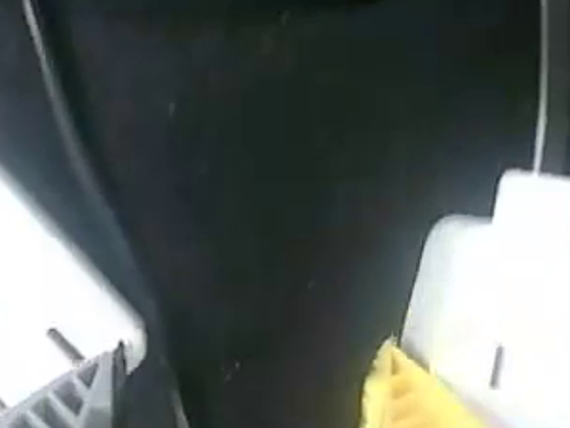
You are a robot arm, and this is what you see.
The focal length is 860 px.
what's the real distance pixel (428, 231) to pixel (295, 221)
Use meters.
0.021 metres.
How much distance separates the camera from pixel (295, 221)? Use meters.
0.139 metres.
Estimate the camera's range to pixel (483, 390). Use meters.
0.122 metres.
Estimate the distance that separates pixel (455, 238) and pixel (227, 164). Use meters.
0.037 metres.
